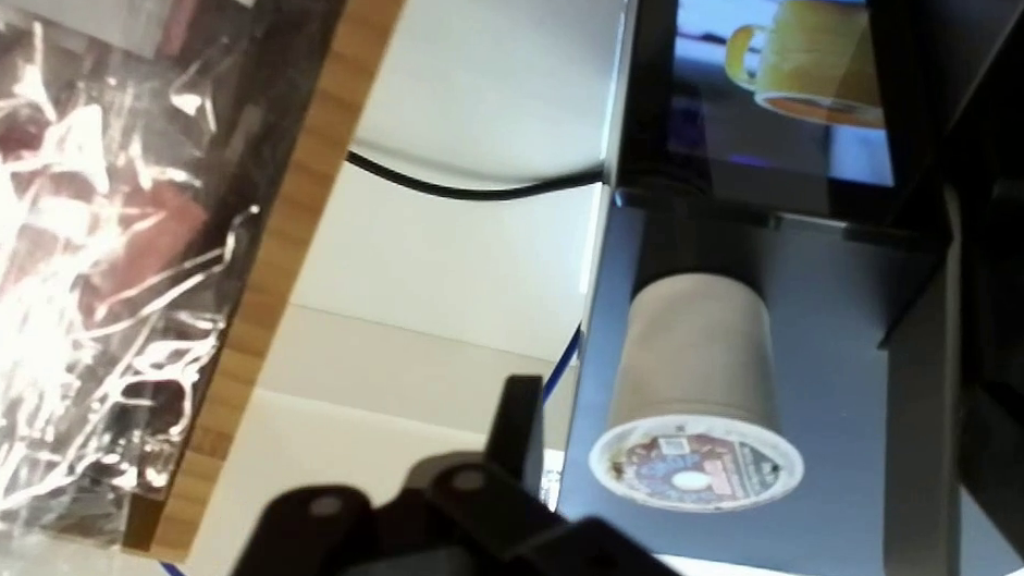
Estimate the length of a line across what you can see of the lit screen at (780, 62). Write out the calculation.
True span ≈ 5.6 cm
Endpoints: (675, 47), (878, 77)
Span in the image = √((878 − 675)² + (77 − 47)²) = 205 px
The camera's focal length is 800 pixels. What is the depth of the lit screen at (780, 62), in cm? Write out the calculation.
Distance from the camera = focal length × true span / span in the image = 800 × 5.6 / 205 = 21.9 cm
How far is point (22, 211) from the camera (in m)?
0.14
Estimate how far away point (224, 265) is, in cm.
14.7
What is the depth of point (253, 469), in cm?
74.4
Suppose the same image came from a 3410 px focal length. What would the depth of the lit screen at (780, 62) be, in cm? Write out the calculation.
Distance from the camera = focal length × true span / span in the image = 3410 × 5.6 / 205 = 93.2 cm
